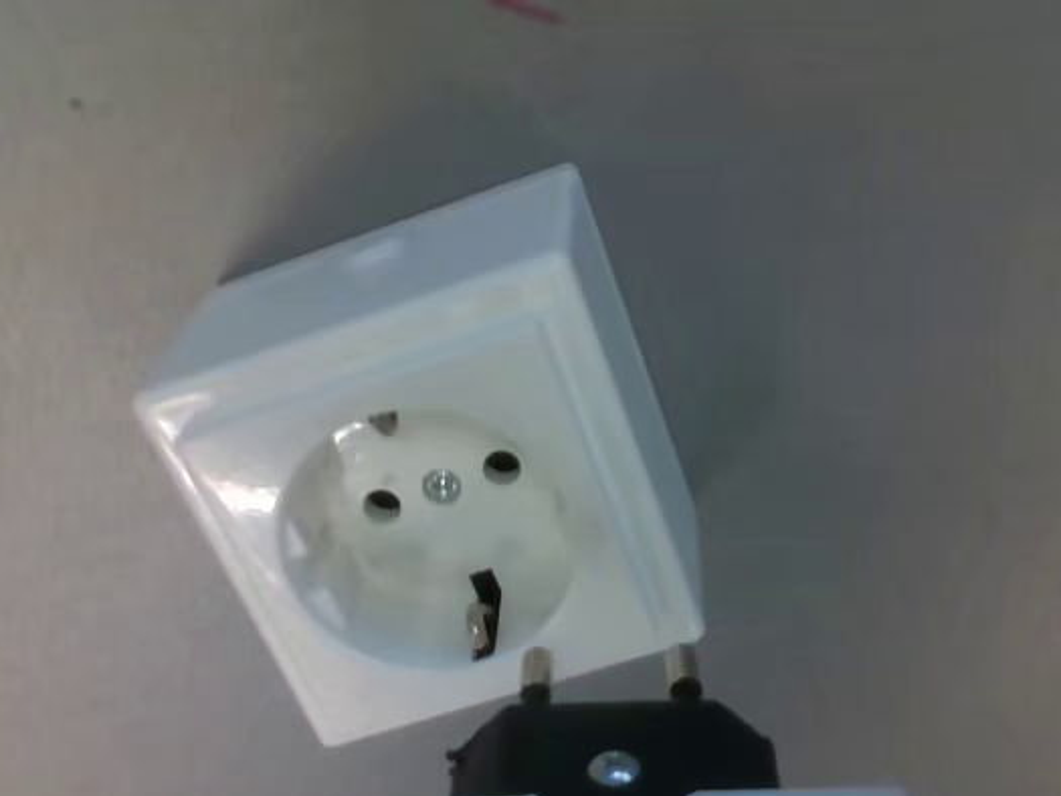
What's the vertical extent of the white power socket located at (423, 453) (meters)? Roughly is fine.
0.05m
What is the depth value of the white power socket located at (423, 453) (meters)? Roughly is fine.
0.17m
